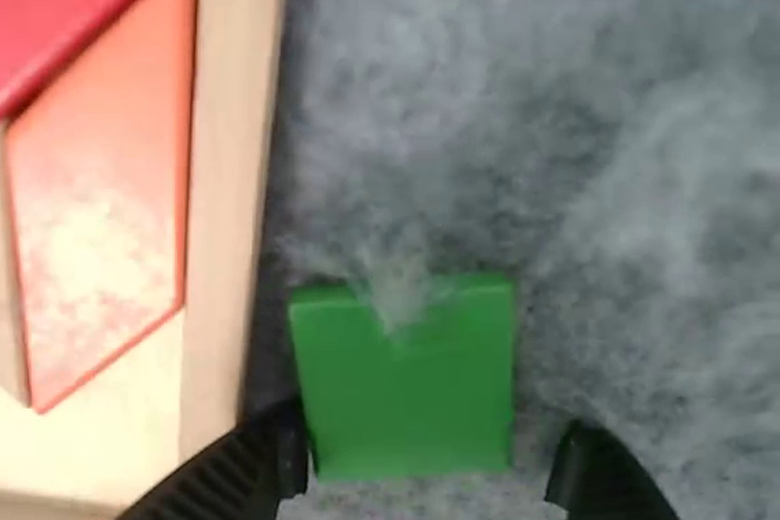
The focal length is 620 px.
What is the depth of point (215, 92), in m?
0.084
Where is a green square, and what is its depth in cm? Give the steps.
Pixel: (412, 402)
Opposite edges: (302, 387), (512, 370)
Size in the image = sqrt((512 - 302)**2 + (387 - 370)**2) = 211 px
True size ~ 3.6 cm
Depth = focal length * true size / size in the image = 620 * 3.6 / 211 = 10.6 cm
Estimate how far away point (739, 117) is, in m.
0.090
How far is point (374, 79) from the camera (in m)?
0.088
